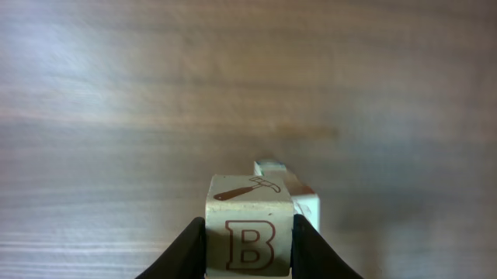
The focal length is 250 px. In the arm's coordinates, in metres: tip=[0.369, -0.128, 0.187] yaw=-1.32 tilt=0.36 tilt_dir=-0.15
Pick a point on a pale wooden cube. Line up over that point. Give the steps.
Pale wooden cube: pixel (249, 204)
Going straight down, the gripper lands at: (246, 229)
Offset right in the image: about 0.000 m
Offset up in the image: about 0.012 m
Image right, in the arm's axes = (cos(yaw), sin(yaw)) = (cos(-1.32), sin(-1.32)) = (0.248, -0.969)
Image up, in the arm's axes = (-sin(yaw), cos(yaw)) = (0.969, 0.248)
Move = offset right * image right + offset up * image up = 0.000 * (0.248, -0.969) + 0.012 * (0.969, 0.248) = (0.012, 0.003) m
New position = tip + move = (0.369, -0.128) + (0.012, 0.003) = (0.381, -0.125) m
Length of the move = sqrt(0.012^2 + 0.003^2) = 0.012 m
Lined up already (within 0.02 m)? 0.012 < 0.02, so yes
